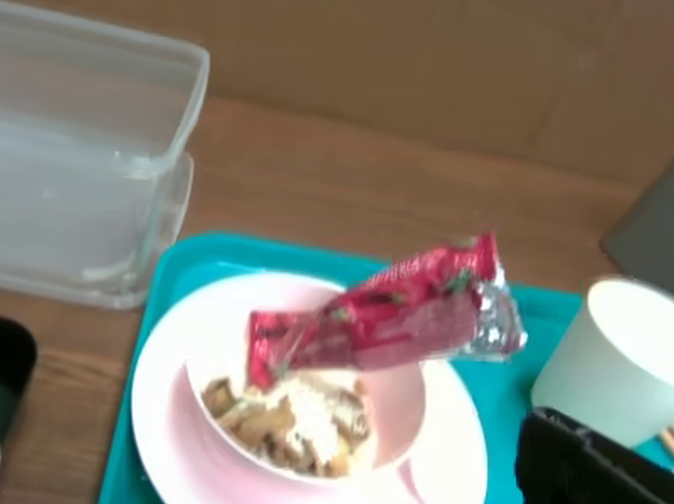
With the red wrapper as the reference, the white round plate at (221, 499) lies to the left in the picture.
The white round plate at (221, 499) is the target; the vertical direction the red wrapper needs to travel in the image is down.
